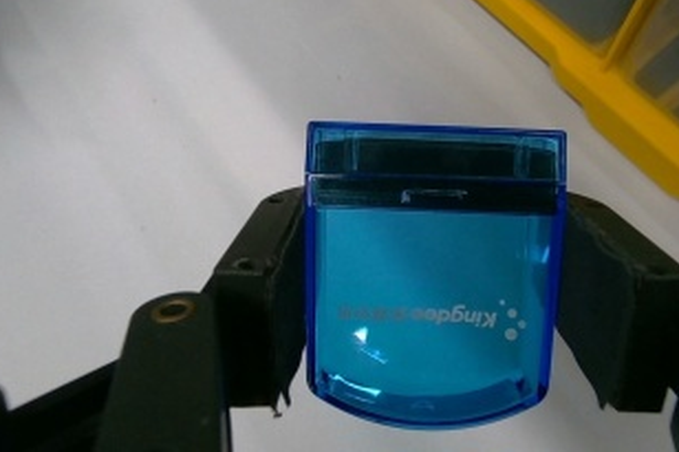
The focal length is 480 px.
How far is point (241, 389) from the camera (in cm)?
6.8
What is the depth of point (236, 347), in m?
0.07
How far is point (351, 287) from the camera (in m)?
0.09
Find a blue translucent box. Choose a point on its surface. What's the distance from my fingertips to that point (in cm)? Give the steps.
Where the fingertips would meet: at (418, 215), depth ≈ 11.2 cm
Blue translucent box: at (437, 199), depth ≈ 8.0 cm
Ahead = object depth - fingertip depth = 8.0 - 11.2 = -3.2 cm
Right of the fingertips ≈ 0.1 cm
Down from the fingertips ≈ -0.4 cm
Straight-line distance = √(ahead² + right² + down²) = √((-3.2)² + 0.1² + (-0.4)²) = 3.2 cm
